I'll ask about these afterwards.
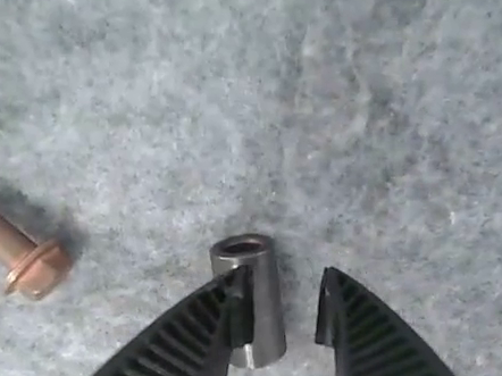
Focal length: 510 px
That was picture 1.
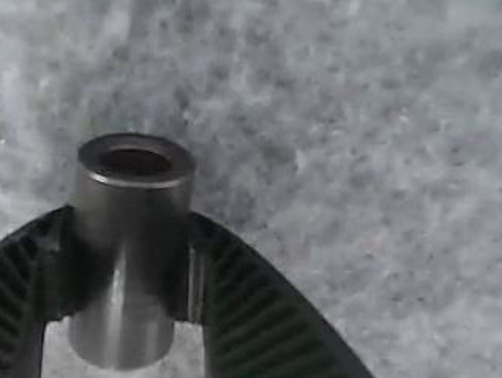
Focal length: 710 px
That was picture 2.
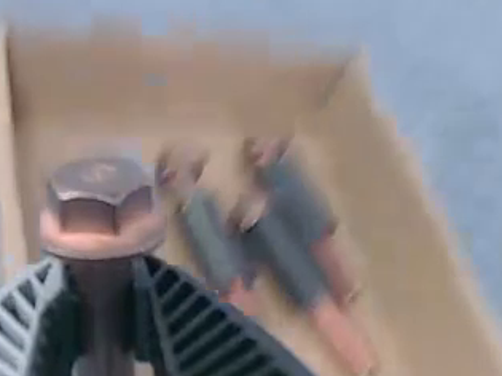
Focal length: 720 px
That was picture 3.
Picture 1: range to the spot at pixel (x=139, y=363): 4in.
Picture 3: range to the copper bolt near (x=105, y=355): 5in.
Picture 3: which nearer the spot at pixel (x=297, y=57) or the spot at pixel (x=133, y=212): The spot at pixel (x=133, y=212).
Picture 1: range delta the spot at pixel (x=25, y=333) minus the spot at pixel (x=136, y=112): 1in.
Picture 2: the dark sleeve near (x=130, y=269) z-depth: 4in.
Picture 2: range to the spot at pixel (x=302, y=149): 5in.
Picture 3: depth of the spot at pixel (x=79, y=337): 5in.
